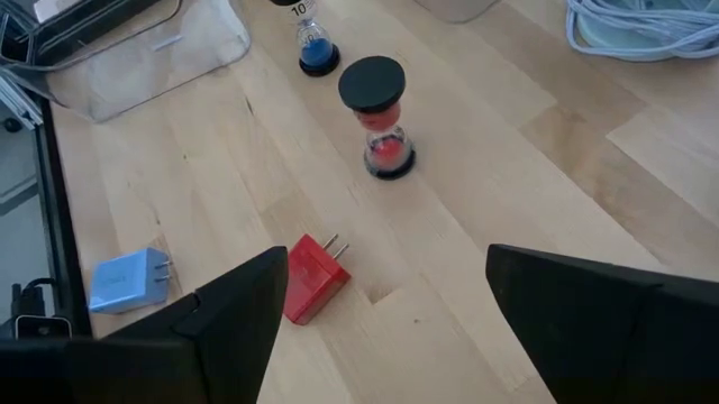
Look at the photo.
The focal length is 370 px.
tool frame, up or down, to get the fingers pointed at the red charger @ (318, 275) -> down
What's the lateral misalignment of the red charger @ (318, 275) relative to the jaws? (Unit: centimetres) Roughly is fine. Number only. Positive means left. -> 4
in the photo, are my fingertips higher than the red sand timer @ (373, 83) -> no
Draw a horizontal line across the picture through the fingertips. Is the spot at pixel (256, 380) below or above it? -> below
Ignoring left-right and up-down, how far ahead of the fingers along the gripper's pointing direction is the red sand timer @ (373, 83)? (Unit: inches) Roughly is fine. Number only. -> 6
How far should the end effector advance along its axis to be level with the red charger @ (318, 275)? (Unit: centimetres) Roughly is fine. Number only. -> 14
